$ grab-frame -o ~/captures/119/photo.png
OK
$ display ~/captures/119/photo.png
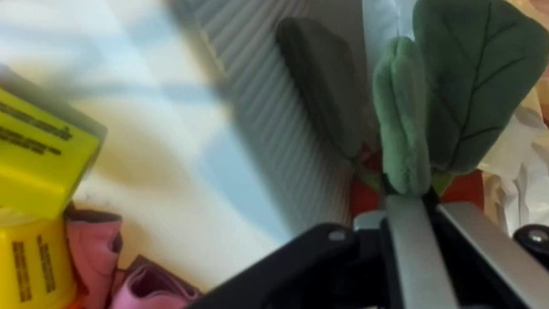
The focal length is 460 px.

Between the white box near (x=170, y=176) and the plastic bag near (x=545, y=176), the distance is 8.0 inches.
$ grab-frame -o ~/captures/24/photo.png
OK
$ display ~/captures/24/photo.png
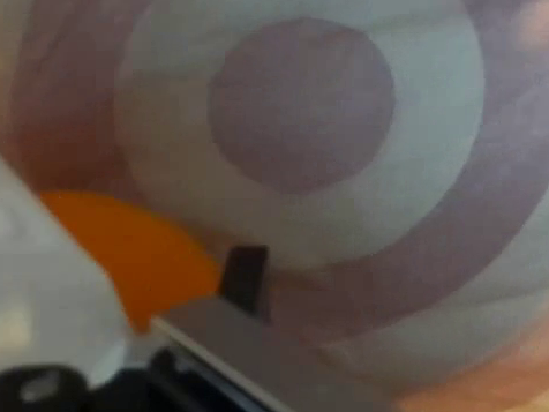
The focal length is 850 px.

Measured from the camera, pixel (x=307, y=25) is 7.5 inches away.
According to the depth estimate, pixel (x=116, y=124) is 7.9 inches from the camera.
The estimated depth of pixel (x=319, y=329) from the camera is 8.8 inches.
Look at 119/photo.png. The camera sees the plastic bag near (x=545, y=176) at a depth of 9.7 inches.
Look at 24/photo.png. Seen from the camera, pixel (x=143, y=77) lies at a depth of 7.7 inches.
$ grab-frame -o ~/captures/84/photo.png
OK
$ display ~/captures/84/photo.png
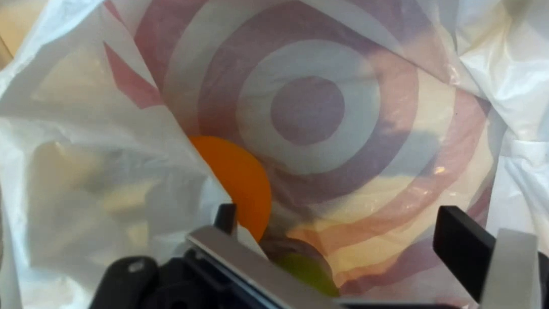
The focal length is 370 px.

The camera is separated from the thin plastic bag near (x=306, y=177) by 9.5 inches.
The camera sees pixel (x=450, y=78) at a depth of 8.6 inches.
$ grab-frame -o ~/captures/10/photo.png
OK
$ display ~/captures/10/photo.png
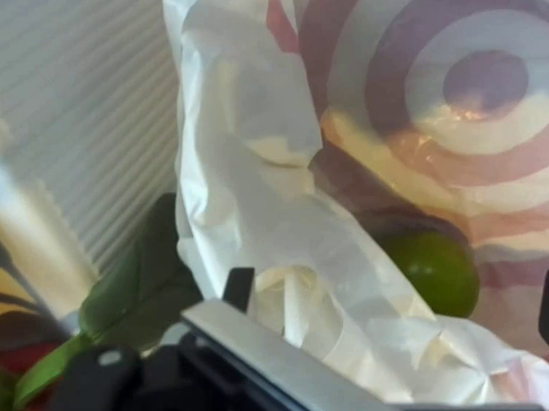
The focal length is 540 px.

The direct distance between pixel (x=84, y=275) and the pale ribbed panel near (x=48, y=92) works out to 2.9 inches.
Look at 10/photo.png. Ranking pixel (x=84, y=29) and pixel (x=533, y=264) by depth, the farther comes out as pixel (x=533, y=264).
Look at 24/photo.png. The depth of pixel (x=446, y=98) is 7.7 inches.
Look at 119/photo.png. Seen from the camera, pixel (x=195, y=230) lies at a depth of 9.0 inches.
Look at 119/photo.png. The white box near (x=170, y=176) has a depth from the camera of 8.3 inches.
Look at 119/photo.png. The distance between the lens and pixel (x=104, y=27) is 6.8 inches.
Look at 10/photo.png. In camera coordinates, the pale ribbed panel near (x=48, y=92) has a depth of 8.3 inches.
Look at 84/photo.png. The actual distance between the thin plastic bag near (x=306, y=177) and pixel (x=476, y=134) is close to 4.2 inches.
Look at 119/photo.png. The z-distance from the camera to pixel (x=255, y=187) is 7.8 inches.
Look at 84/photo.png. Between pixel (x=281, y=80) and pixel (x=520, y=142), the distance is 5.4 inches.
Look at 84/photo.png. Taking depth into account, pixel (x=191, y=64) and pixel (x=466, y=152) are 7.0 inches apart.
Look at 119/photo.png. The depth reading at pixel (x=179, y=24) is 6.5 inches.
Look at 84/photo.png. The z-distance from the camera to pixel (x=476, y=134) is 9.1 inches.
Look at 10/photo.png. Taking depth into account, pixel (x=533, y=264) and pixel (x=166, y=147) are 9.7 inches apart.
